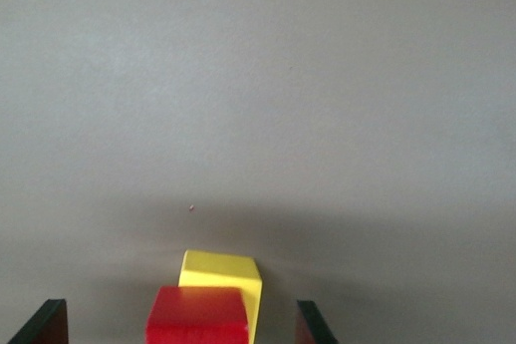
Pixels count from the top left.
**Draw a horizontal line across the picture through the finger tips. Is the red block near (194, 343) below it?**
yes

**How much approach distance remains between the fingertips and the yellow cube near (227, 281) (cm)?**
6.8 centimeters

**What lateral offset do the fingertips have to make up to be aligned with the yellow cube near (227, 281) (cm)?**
right 2.3 centimeters

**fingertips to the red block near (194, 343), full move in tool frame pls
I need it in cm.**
right 0.5 centimeters; down 2.6 centimeters; forward 1.8 centimeters

